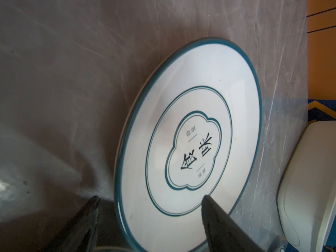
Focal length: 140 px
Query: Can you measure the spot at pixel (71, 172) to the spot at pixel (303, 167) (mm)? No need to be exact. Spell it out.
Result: five hundred seven millimetres
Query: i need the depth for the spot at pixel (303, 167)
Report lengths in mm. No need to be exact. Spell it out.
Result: three hundred ninety-five millimetres
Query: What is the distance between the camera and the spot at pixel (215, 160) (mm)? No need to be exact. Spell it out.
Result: one hundred eighty-nine millimetres
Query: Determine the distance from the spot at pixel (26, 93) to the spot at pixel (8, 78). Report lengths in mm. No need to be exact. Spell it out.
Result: nine millimetres
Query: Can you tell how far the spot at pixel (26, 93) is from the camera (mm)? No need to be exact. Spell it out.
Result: sixty-seven millimetres
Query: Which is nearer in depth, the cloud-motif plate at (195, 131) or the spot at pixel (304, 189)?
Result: the cloud-motif plate at (195, 131)
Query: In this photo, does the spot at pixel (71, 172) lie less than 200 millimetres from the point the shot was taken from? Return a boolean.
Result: true
